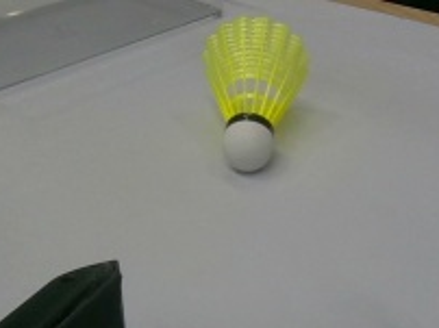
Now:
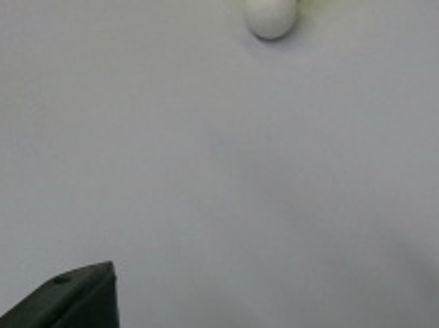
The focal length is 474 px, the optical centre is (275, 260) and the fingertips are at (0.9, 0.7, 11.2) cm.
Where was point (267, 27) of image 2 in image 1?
[246, 160]
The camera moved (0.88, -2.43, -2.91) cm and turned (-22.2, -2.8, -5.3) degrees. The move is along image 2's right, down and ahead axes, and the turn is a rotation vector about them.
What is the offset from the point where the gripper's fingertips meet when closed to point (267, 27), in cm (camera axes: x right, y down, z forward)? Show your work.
In image 1: (246, 160)
Lens distortion: small
Without the rotation = (246, 160) rotated by (22.2, 2.8, 5.3) degrees = (287, -62)
Parallax in y = -62 − 27 = -89 px
Pixels from centre = -62 − 260 = -322 px
Depth = (focal length × move down − pixels from centre × move ahead) / parallax = (474 × (-2.43) − (-322) × (-2.91)) / (-89) = (-1151.82 − 937.02) / (-89) = -2088.84 / (-89) = 23.5 cm
Right of the camera = (x − centre x) × depth / focal length = (267 − 275) × 23.5 / 474 = -0.4 cm
Down from the camera = (y − centre y) × depth / focal length = (27 − 260) × 23.5 / 474 = -11.6 cm
Offset = (right, down, depth) − fingertips = (-0.4, -11.6, 23.5) − (0.9, 0.7, 11.2) = (-1.3, -12.3, 12.3) cm
Between the fingers? no
